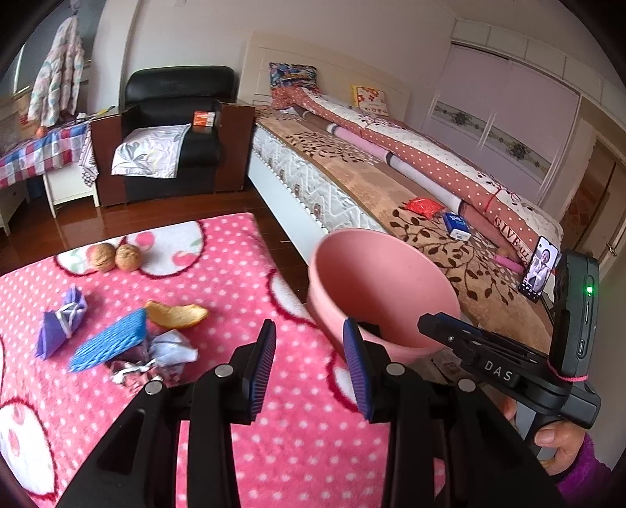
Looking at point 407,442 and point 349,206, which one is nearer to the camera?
point 407,442

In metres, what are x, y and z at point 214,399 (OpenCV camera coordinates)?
(-0.030, 0.041, 0.062)

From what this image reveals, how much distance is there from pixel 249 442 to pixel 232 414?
136mm

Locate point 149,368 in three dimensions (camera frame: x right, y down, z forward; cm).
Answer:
(-12.6, 8.1, 14.5)

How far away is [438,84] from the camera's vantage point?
2.048 meters

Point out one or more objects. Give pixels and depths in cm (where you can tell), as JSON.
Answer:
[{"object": "pink dotted blanket", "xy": [234, 273], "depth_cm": 28.6}, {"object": "purple wrapper", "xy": [63, 324]}, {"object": "pink bin", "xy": [384, 289], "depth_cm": 43.1}, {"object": "red packet", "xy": [424, 205], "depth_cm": 52.5}, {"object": "blue tissue pack", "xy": [456, 224], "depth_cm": 48.8}, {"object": "orange peel", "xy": [176, 312], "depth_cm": 21.6}]

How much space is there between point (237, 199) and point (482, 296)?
4.250ft

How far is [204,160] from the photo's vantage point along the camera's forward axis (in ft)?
3.669

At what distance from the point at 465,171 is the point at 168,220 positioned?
1.276m

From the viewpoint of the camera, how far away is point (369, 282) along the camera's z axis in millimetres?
429

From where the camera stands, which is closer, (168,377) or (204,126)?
(168,377)

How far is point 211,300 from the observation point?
251mm

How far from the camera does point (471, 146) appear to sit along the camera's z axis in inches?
79.67

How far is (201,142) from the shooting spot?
1.067 metres

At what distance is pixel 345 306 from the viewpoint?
0.459 m

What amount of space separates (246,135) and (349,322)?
1.331 m

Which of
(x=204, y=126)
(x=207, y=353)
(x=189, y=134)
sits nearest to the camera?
(x=207, y=353)

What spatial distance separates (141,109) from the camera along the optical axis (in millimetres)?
1026
